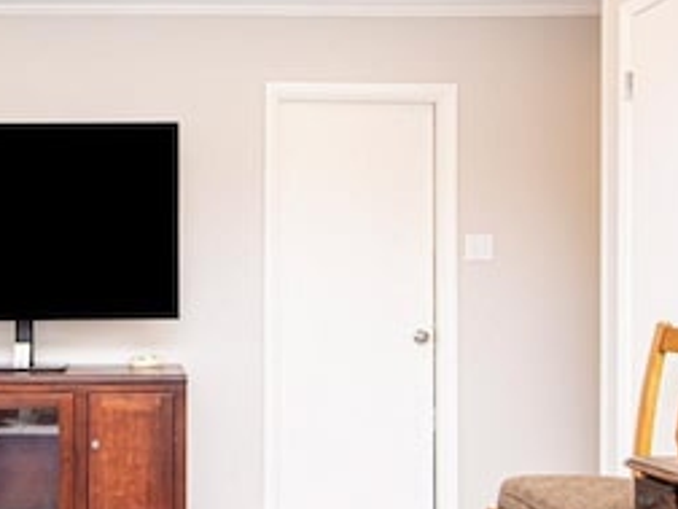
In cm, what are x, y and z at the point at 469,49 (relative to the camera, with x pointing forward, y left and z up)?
(392, -53, 91)

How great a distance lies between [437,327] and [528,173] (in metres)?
0.80

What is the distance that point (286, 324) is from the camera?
12.2 ft

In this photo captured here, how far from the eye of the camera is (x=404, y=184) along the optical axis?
3906mm

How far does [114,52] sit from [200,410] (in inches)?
65.1

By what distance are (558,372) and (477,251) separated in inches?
26.1

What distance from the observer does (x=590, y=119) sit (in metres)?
4.06

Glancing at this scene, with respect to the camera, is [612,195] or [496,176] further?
[496,176]

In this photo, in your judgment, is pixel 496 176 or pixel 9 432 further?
pixel 496 176

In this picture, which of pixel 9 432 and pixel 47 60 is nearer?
pixel 9 432

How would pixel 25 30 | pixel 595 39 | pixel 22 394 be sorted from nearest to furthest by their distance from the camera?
pixel 22 394 → pixel 25 30 → pixel 595 39

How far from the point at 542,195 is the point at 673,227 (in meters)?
1.28

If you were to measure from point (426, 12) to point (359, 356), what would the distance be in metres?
1.58

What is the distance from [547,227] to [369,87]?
40.3 inches

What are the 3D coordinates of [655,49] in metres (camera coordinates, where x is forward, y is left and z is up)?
(2.84, -0.92, 0.62)

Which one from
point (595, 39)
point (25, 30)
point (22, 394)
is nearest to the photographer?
point (22, 394)

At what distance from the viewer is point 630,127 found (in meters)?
2.92

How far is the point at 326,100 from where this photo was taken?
3805 mm

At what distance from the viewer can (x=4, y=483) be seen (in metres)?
2.85

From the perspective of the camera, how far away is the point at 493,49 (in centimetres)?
394

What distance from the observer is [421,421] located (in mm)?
3859

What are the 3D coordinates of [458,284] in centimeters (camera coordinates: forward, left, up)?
(385, -50, -14)

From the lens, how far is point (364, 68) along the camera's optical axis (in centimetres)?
379
